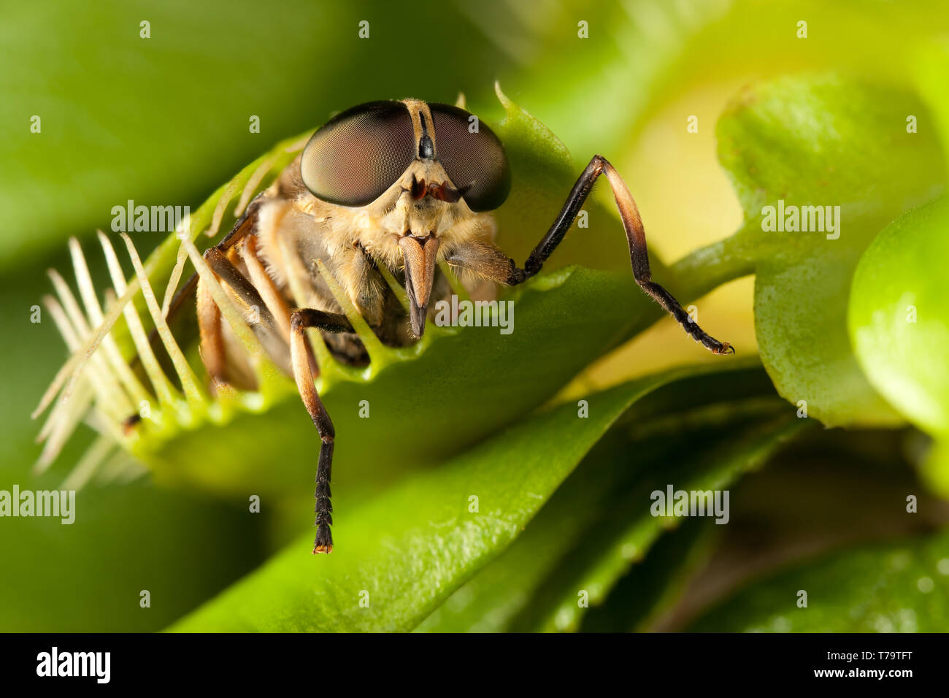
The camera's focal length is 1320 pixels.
- real distance the horse fly near (374, 233) to the green leaf near (429, 369): 0.6 centimeters
- estimated depth of the green leaf near (429, 369): 3.5 centimeters
- the horse fly camera range: 4.0 centimeters
